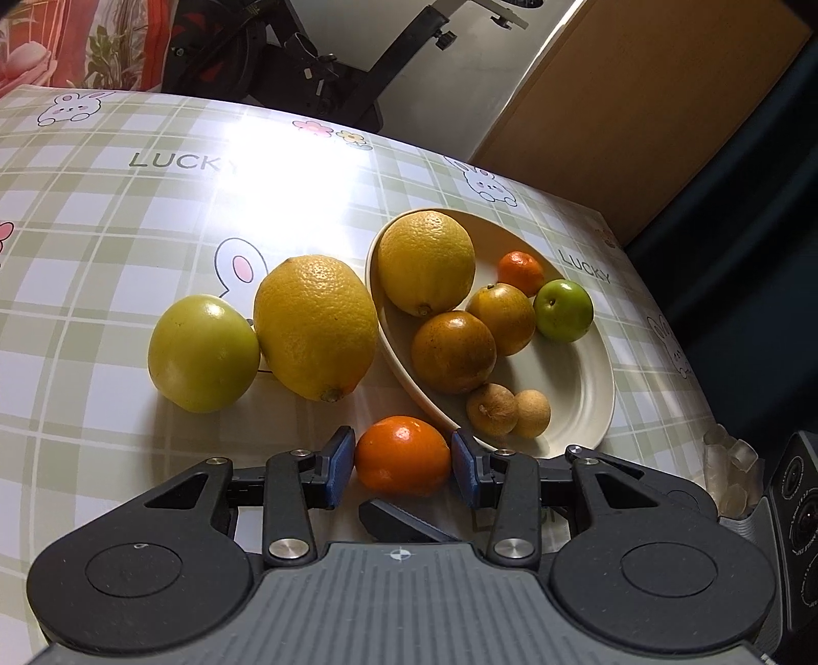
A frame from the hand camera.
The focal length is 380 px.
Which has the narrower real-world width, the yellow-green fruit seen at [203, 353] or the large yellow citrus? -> The yellow-green fruit.
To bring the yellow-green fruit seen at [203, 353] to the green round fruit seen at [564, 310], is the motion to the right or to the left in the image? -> Right.
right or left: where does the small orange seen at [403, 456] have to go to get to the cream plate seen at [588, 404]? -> Right.
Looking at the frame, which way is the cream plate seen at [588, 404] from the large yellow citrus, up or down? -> Down.
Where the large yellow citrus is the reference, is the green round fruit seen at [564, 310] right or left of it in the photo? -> Right.
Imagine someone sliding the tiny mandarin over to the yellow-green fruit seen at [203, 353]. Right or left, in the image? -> Left.
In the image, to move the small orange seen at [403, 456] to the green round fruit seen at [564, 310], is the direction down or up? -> Up.
